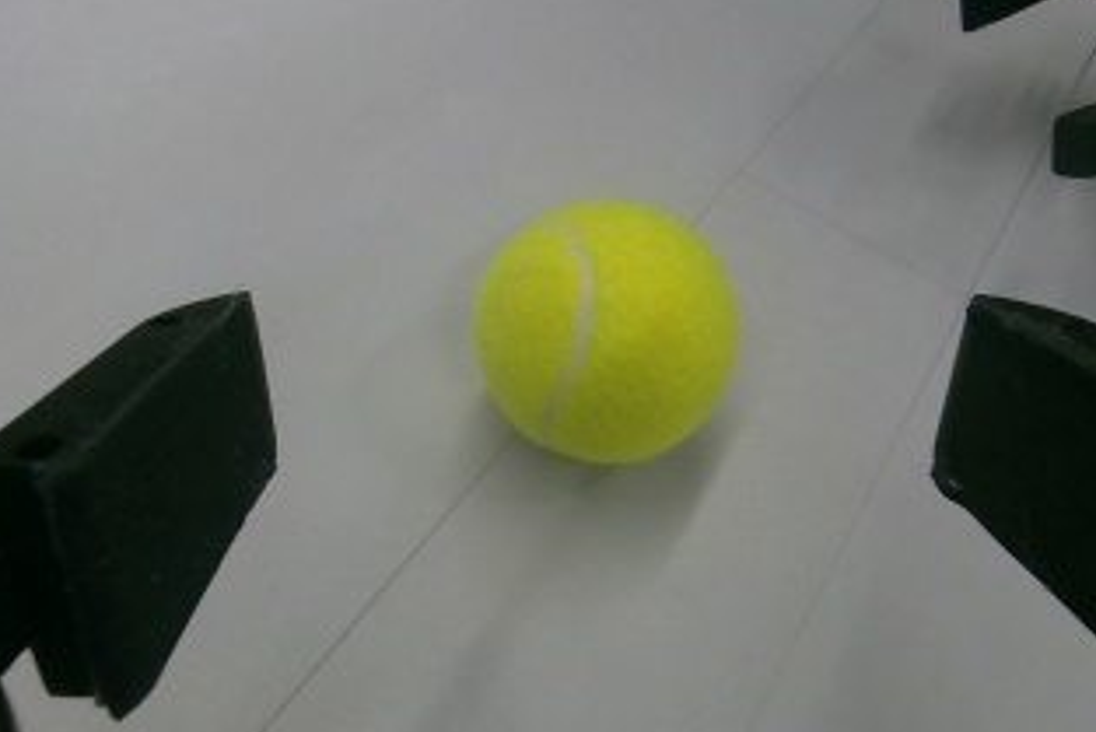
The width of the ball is 6 cm.
